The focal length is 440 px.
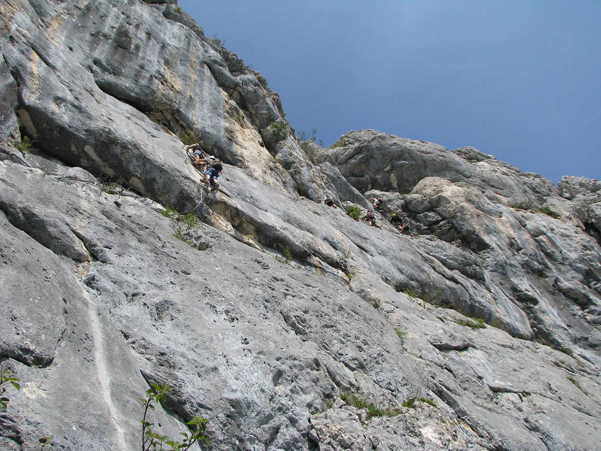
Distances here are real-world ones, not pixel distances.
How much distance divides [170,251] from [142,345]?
2219 millimetres

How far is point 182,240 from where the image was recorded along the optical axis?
26.0ft

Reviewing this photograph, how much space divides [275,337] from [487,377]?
5502 mm

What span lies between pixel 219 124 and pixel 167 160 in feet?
15.9

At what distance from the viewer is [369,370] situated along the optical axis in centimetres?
716

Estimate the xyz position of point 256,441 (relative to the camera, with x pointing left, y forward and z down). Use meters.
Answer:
(0.47, 4.78, 2.32)

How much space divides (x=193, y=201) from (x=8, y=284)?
18.1ft

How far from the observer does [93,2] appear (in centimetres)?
1397

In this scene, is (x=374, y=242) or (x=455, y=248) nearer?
(x=374, y=242)

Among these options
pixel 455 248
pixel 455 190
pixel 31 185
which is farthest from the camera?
pixel 455 190

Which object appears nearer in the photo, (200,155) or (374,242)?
(200,155)

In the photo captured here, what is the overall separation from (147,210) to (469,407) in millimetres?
6711

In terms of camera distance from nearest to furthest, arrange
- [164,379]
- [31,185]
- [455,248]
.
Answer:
[164,379], [31,185], [455,248]

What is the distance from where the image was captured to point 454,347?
9.99 meters

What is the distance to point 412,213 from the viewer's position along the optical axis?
73.8 feet

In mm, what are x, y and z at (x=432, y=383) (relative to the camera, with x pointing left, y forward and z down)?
(-2343, 7891, 2805)

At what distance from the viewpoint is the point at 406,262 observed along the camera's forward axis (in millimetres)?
14242

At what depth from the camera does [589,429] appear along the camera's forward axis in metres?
8.87

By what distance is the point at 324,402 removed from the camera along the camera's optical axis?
19.2 ft

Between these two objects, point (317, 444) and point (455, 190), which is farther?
point (455, 190)

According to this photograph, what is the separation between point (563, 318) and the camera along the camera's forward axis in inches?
666

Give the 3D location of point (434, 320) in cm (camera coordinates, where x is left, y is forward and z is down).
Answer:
(-330, 1097, 235)

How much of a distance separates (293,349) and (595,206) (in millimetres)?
26028
